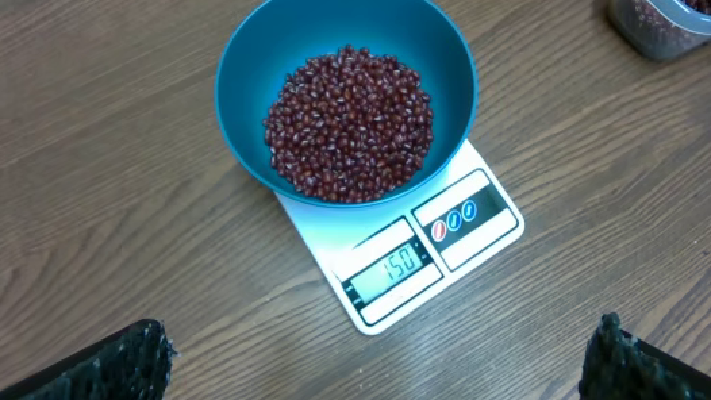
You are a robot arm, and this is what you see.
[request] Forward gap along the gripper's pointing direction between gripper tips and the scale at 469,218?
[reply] 23 centimeters
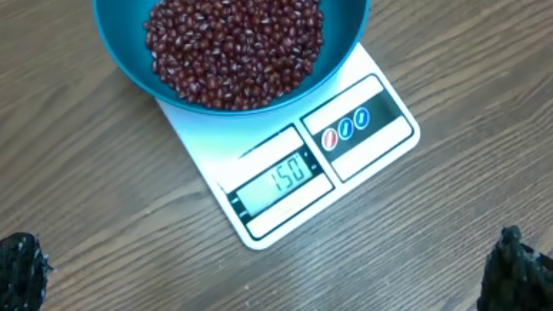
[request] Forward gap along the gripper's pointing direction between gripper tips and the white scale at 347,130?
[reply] 22 centimeters
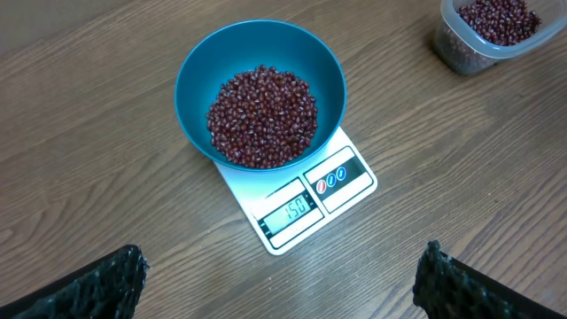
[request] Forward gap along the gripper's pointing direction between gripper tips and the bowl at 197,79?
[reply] 24 centimeters
